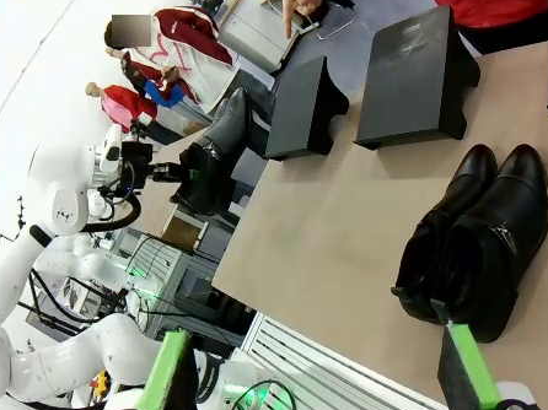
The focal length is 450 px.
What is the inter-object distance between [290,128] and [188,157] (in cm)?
30.6

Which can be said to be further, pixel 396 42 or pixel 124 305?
pixel 124 305

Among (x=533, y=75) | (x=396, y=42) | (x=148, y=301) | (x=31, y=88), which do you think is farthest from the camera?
(x=31, y=88)

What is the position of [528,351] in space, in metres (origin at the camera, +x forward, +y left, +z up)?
(0.426, -0.286, -0.165)

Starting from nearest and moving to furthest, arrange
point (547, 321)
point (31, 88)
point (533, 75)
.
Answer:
point (547, 321), point (533, 75), point (31, 88)

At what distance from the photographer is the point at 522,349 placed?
1.422 feet

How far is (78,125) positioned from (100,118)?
26.3 cm

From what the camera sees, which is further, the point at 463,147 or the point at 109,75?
the point at 109,75

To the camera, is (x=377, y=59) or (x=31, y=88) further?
(x=31, y=88)

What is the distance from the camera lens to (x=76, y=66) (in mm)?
4492

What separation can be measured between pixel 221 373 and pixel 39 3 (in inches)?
193.30

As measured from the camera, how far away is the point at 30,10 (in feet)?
13.679

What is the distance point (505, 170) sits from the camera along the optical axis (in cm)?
52.9

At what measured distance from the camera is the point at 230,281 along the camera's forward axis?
1.133 metres

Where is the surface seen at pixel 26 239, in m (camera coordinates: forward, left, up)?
(0.778, 0.485, -0.065)

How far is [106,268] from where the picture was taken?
1.845 meters

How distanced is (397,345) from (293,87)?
737 millimetres

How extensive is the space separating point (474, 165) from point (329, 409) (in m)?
0.549

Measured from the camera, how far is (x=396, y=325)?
61.6 centimetres

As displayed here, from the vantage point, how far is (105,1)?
4.560 m

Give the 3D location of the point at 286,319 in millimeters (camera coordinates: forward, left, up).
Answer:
(851, -24, -224)

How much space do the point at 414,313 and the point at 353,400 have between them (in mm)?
343

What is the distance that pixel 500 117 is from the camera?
0.633 m
